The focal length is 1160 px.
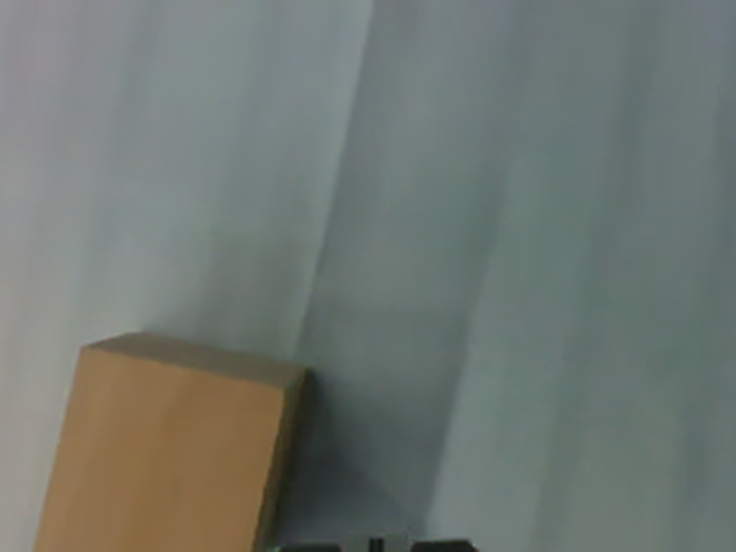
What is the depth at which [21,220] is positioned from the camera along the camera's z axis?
36.9cm

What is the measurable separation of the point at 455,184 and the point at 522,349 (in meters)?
0.056

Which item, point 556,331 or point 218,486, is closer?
point 218,486

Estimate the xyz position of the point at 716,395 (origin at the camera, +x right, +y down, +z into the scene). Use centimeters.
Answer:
(11.0, 3.8, 36.8)

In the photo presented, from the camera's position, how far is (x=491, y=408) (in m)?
0.368

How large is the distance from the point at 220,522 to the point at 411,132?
13.5cm

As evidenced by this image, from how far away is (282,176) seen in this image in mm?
368

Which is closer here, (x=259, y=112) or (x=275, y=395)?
(x=275, y=395)

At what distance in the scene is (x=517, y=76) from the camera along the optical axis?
368 millimetres

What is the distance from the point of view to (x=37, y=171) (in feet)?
1.210

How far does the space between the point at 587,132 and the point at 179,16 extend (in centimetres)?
13.5

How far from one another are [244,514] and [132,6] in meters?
0.164

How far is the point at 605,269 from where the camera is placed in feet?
1.206

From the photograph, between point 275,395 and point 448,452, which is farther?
point 448,452

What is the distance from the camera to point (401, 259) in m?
0.368

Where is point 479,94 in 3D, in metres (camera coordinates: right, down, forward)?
(0.035, -0.058, 0.368)

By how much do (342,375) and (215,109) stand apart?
9.3cm

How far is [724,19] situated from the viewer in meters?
0.367

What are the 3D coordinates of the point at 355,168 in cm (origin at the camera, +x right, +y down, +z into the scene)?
(-0.4, -3.4, 36.8)

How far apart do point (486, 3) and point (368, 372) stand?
0.404ft

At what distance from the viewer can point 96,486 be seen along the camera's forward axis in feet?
1.021
